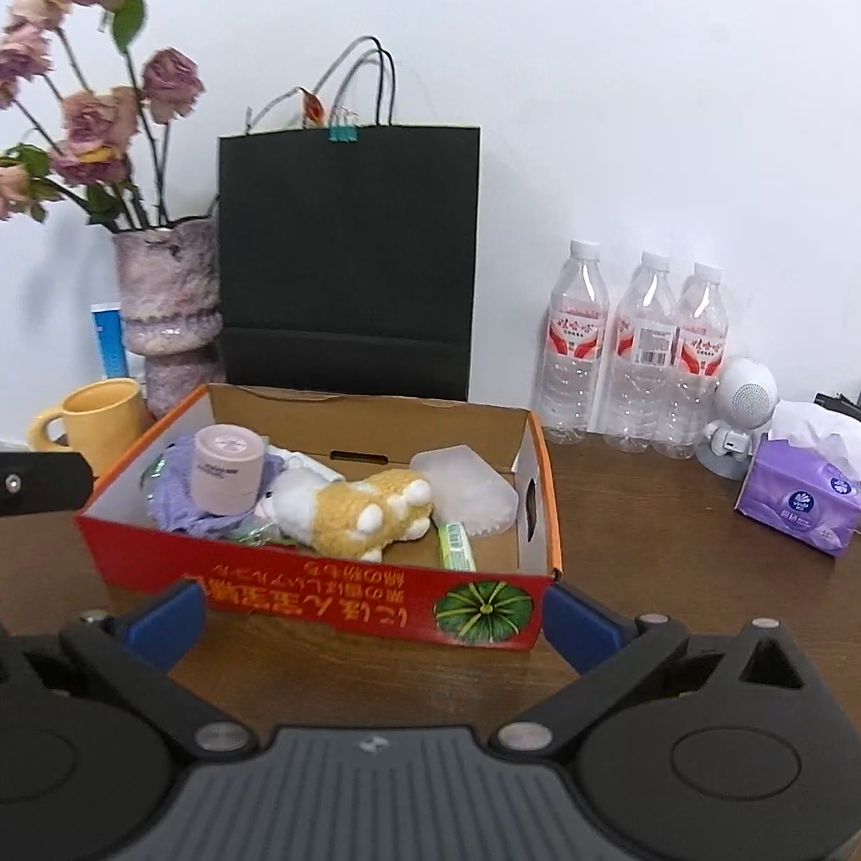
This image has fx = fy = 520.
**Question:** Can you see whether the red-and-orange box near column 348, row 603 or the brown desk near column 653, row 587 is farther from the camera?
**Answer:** The brown desk.

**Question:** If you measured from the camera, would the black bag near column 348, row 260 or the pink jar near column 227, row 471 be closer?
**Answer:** The pink jar.

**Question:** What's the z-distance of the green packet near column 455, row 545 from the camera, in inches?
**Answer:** Roughly 13.5 inches.

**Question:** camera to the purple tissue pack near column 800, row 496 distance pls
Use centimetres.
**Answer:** Roughly 37.7 centimetres.

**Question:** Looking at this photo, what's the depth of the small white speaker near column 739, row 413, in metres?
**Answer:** Roughly 0.475 metres.

